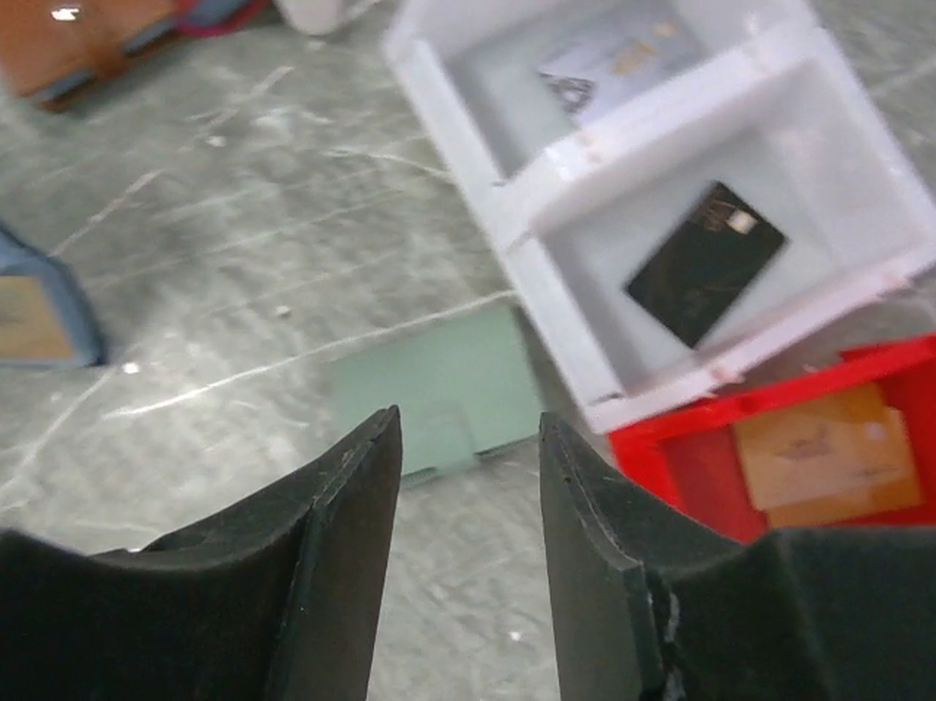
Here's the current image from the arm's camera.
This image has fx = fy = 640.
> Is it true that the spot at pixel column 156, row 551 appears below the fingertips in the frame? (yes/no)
yes
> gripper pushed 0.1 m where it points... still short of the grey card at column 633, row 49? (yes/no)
yes
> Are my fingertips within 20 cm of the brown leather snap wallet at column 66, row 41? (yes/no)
no
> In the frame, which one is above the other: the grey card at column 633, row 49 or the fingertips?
the grey card at column 633, row 49
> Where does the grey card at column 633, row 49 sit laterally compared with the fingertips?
right by 0.088 m
